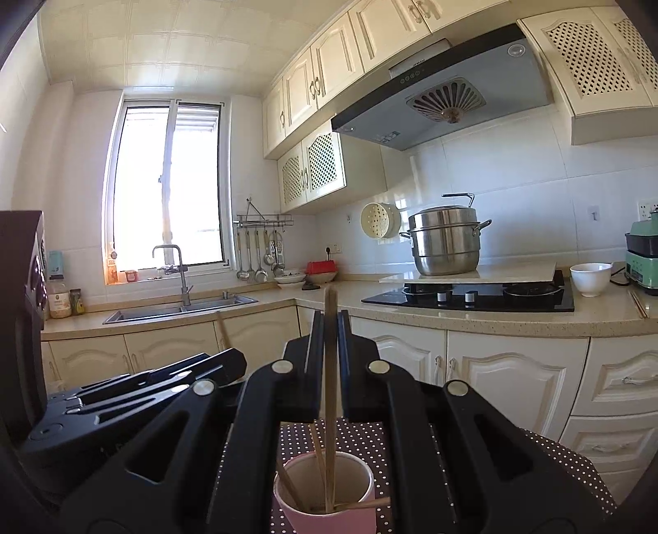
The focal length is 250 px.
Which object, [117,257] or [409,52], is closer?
[409,52]

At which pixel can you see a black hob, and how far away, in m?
(473, 298), 0.653 m

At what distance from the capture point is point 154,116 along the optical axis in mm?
1392

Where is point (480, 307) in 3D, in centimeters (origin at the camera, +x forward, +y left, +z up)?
(62.7, -43.1, -15.6)

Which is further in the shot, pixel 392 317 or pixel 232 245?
pixel 232 245

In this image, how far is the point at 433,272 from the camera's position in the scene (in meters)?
0.877

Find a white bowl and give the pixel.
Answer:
(591, 279)

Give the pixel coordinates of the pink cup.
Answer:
[329, 516]

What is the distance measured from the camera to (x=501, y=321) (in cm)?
49.4

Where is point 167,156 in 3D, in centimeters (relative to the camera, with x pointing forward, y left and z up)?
(145.5, 117.1, 70.0)

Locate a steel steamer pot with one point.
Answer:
(446, 242)

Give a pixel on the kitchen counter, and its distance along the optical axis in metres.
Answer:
(535, 316), 0.451 metres

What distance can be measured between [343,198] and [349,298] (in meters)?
0.701

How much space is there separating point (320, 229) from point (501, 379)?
1.704 metres

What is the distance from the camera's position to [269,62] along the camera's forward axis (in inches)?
54.70

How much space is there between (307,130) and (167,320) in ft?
4.333

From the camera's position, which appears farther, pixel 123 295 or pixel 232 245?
pixel 232 245

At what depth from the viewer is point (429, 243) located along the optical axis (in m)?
0.873

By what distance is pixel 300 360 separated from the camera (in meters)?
0.084

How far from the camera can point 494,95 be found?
713mm

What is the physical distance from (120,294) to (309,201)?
4.502 feet

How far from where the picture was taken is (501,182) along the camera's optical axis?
0.916 m
